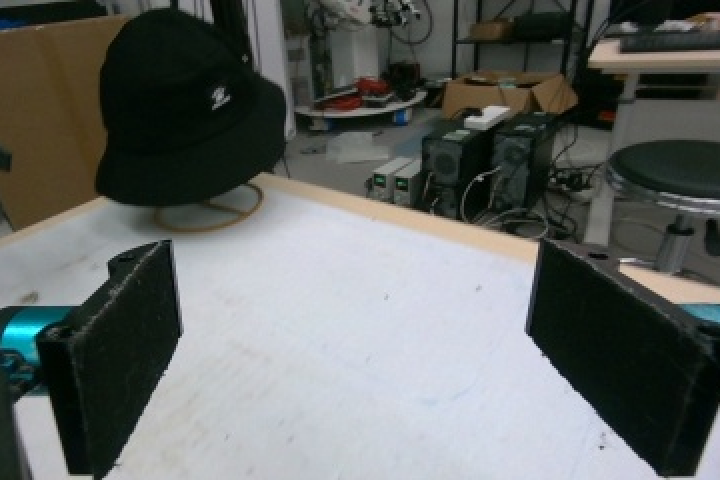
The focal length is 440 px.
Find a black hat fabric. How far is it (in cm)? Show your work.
Pixel: (195, 111)
Endpoints: (101, 104), (285, 111)
Size in the image = sqrt((285 - 101)^2 + (111 - 104)^2) = 184 px
Real size: about 22.0 cm
Distance from the camera = focal length * real size / size in the image = 440 * 22.0 / 184 = 52.6 cm
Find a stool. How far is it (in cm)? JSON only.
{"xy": [671, 175], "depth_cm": 84.9}
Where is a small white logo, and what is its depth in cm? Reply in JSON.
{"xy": [221, 97], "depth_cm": 49.8}
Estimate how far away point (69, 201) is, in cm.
190.4
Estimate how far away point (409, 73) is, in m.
3.191
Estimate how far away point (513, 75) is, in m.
2.658
